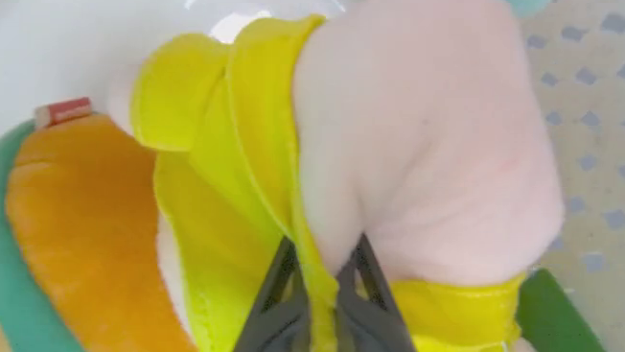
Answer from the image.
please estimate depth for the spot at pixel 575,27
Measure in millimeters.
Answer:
The distance between the lens and the spot at pixel 575,27 is 122 mm.
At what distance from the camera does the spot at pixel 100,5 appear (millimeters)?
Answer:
In camera coordinates, the spot at pixel 100,5 has a depth of 205 mm.
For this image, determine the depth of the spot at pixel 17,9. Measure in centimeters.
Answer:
The spot at pixel 17,9 appears at a camera distance of 19.5 cm.
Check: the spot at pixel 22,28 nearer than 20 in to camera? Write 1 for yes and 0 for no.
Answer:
1
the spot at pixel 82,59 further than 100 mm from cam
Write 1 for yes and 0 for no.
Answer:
1
